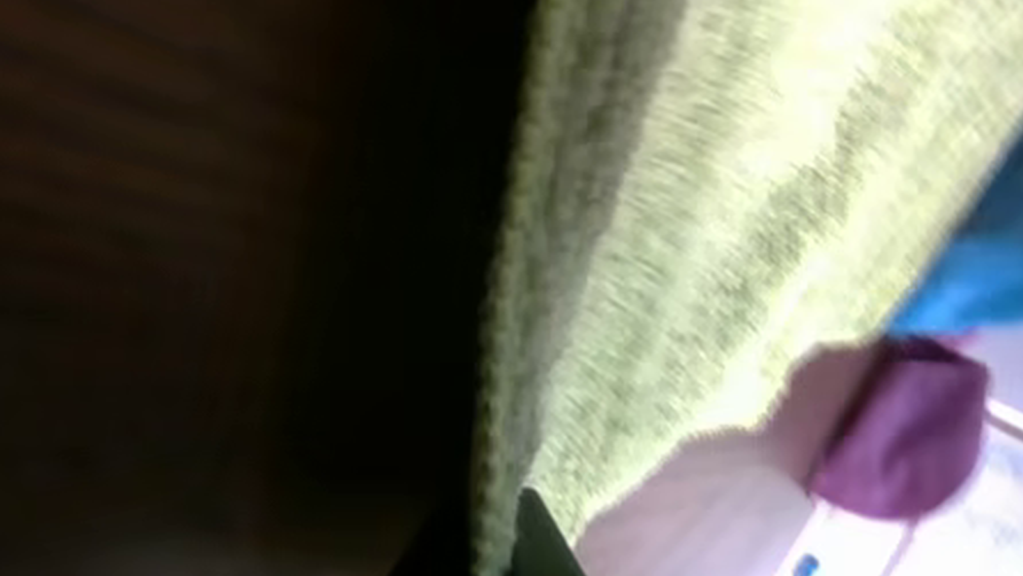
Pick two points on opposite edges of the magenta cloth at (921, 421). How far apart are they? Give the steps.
Real size ~ 13.3 cm
Edge pixels: (871, 514), (958, 355)
Apparent size = sqrt((958 - 871)**2 + (514 - 355)**2) = 181 px
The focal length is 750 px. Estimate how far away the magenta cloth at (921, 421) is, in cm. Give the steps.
Depth = focal length * real size / apparent size = 750 * 13.3 / 181 = 55.1 cm
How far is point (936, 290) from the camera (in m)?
0.405
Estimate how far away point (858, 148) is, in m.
0.160
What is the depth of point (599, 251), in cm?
10.1
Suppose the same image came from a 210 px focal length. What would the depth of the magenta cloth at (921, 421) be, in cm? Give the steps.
Depth = focal length * real size / apparent size = 210 * 13.3 / 181 = 15.4 cm
